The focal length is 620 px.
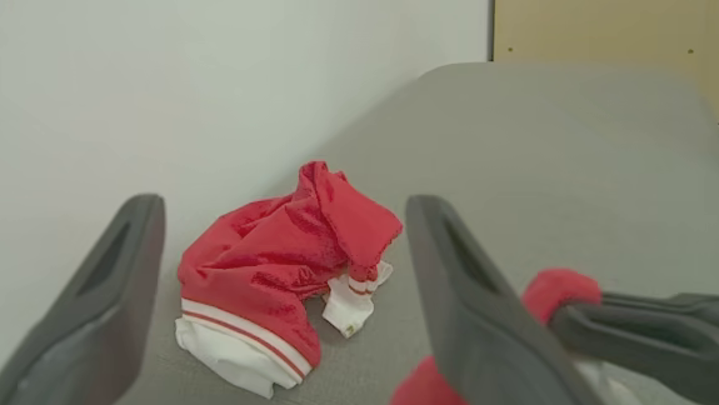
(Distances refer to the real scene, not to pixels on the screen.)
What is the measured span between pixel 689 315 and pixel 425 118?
84.3 cm

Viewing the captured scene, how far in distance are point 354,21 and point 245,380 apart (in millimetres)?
725

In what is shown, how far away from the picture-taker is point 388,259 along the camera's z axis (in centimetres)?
58.7

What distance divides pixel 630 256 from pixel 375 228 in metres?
0.239

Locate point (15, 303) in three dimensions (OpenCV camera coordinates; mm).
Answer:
(-311, 93, 544)

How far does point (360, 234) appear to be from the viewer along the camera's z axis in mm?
507

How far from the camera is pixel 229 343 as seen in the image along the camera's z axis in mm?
496

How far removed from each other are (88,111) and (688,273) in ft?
1.876

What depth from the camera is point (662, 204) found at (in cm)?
67.9

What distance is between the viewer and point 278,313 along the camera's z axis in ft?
1.627

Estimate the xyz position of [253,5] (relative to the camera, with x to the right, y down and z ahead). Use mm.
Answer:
(-138, -259, 780)

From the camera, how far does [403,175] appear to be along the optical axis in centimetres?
75.7

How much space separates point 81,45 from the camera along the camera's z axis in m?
0.553

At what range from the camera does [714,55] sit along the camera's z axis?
162.7cm

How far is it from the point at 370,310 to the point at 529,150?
0.381m

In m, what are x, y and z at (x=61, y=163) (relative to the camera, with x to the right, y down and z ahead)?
(-0.281, -0.036, 0.559)

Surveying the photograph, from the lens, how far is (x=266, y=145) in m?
0.871
